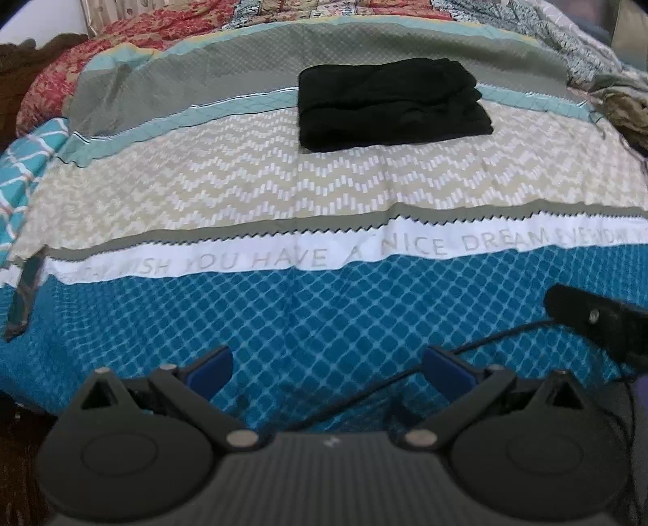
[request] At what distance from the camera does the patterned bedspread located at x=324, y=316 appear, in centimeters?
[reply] 22.3cm
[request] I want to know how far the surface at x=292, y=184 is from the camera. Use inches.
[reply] 12.8in
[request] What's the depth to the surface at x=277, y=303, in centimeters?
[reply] 23.4cm
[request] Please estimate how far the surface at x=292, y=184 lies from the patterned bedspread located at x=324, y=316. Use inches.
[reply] 6.7in
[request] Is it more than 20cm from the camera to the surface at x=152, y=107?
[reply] yes
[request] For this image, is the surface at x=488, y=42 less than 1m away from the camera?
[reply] yes
